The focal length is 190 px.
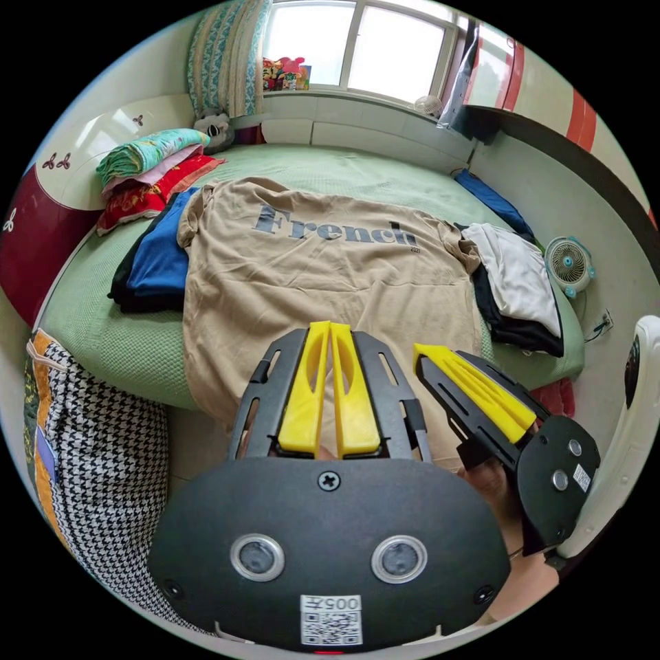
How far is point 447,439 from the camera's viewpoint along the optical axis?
8.21 inches

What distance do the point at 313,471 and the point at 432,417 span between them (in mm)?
232

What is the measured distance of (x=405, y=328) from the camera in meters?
0.288

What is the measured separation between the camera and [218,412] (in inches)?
9.82

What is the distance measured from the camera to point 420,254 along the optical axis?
38.2cm

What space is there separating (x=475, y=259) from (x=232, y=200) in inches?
21.56

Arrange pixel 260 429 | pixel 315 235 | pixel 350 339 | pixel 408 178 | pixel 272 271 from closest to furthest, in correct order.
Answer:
pixel 260 429
pixel 350 339
pixel 272 271
pixel 315 235
pixel 408 178

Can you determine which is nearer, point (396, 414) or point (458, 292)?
point (396, 414)

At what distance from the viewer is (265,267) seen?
0.300m

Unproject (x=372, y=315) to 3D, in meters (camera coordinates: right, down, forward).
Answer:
(0.063, -0.029, 0.292)

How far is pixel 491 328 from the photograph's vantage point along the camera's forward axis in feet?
0.957

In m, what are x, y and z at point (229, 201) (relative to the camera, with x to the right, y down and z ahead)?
(-0.212, -0.275, 0.311)

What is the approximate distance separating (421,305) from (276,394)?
12.10 inches

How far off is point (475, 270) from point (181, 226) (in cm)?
61.5

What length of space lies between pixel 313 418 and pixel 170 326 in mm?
311

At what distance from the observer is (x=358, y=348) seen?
0.334 feet

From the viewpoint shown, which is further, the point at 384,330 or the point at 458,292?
the point at 458,292

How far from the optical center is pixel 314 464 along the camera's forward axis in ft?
0.166

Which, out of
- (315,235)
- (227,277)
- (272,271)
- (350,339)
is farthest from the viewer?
(315,235)

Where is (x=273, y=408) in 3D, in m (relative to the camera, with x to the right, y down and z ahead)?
(-0.023, 0.030, 0.072)

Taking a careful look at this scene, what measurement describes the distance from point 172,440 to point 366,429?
2.615ft

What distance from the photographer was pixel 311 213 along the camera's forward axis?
1.301 ft

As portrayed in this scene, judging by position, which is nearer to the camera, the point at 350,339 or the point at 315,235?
the point at 350,339
